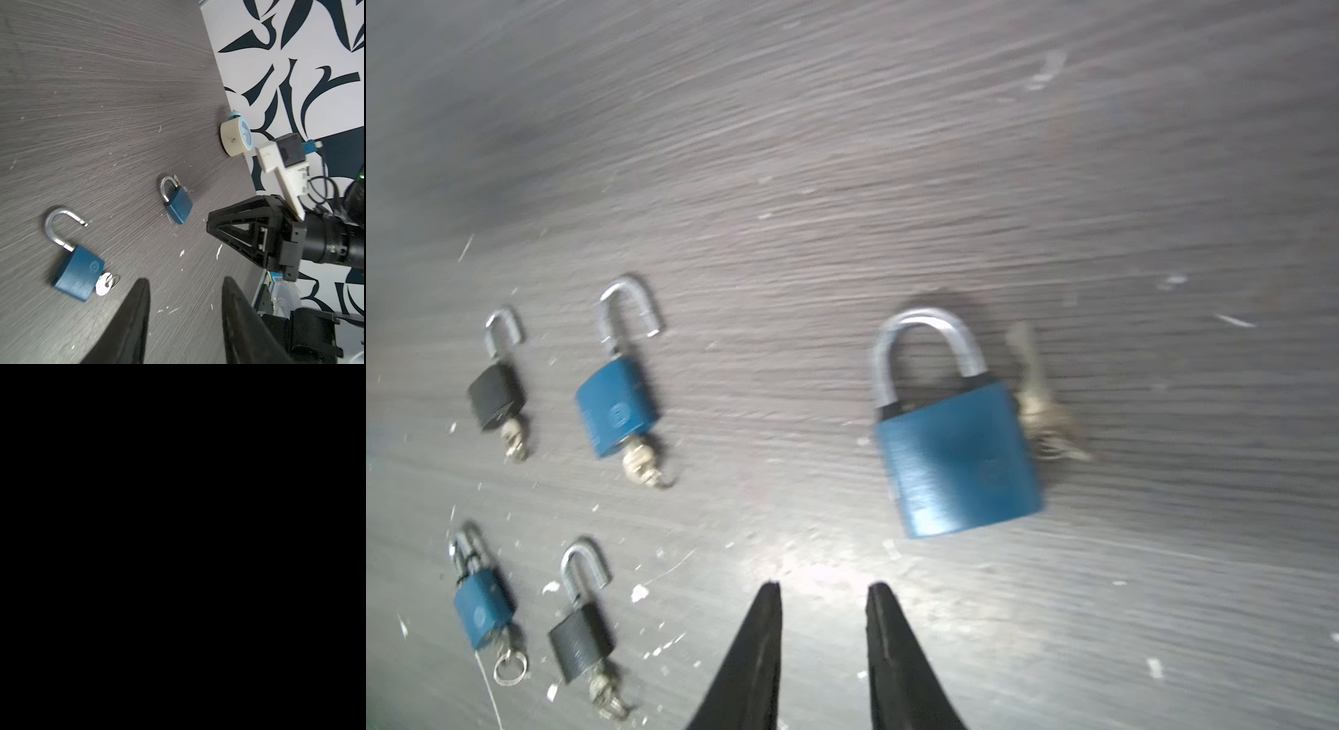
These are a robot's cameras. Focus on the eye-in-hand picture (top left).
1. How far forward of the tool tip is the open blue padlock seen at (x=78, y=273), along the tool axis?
~2.8 inches
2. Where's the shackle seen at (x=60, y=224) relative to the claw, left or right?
left
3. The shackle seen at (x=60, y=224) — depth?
~7.8 inches
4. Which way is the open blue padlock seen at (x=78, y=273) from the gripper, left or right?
left
